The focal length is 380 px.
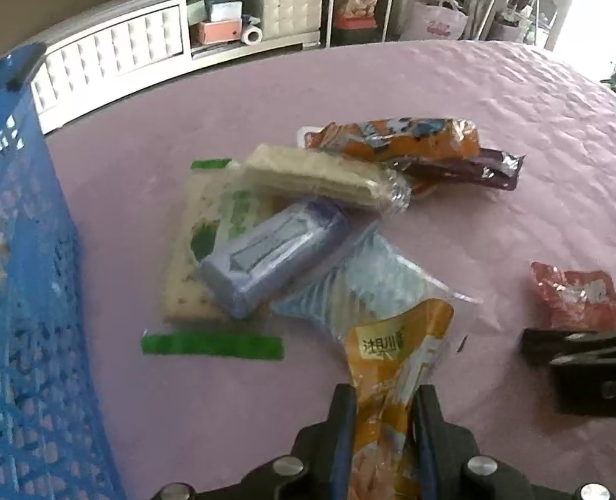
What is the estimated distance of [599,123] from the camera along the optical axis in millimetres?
318

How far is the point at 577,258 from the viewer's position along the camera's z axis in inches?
7.35

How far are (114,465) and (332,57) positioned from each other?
0.403 metres

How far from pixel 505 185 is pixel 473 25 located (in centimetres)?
170.9

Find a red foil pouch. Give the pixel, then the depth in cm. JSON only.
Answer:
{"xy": [575, 294], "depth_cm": 16.4}

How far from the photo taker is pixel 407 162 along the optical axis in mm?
207

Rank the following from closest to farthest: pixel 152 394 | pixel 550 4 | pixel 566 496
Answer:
1. pixel 566 496
2. pixel 152 394
3. pixel 550 4

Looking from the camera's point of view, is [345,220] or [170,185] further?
[170,185]

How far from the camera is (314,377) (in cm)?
14.8

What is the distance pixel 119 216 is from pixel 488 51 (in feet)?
1.617

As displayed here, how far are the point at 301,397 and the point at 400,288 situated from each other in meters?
0.061

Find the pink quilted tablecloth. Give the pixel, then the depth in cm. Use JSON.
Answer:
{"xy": [560, 181], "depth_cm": 23.7}

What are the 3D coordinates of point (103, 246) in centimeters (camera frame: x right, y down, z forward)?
(-12.5, -0.6, 20.2)

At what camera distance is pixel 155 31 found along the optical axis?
3.697 feet

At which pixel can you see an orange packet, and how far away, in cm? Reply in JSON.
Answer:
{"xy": [396, 139], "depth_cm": 20.2}

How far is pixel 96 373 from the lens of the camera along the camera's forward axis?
15.1 cm

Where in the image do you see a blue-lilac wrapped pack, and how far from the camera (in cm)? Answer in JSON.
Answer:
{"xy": [274, 260], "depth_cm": 15.3}

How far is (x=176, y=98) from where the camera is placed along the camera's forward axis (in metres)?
0.322

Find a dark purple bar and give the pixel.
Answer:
(475,166)

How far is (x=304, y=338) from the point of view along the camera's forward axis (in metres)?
0.159

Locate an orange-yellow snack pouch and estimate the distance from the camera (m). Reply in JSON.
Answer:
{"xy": [393, 437], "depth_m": 0.092}

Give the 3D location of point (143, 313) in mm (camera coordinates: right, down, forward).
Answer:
(-83, 28, 171)

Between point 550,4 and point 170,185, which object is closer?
point 170,185
